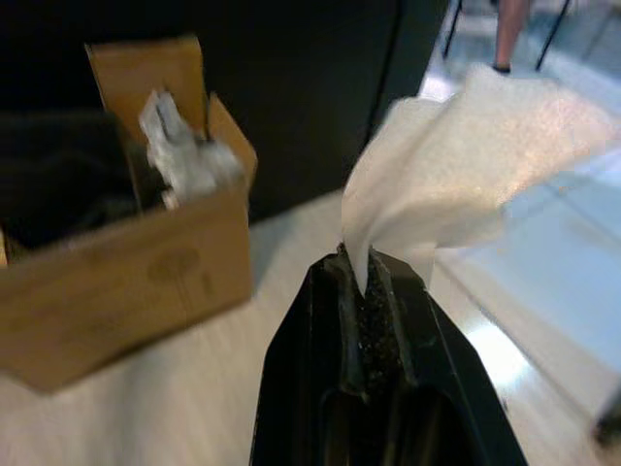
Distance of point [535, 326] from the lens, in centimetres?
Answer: Approximately 84.2 centimetres
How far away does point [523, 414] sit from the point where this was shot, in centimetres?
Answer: Approximately 73.5 centimetres
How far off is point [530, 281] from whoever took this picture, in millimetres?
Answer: Approximately 908 millimetres
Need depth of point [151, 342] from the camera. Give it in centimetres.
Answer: Approximately 79.0 centimetres
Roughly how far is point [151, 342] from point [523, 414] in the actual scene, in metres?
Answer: Approximately 0.728 metres
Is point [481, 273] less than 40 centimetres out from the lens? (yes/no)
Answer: No
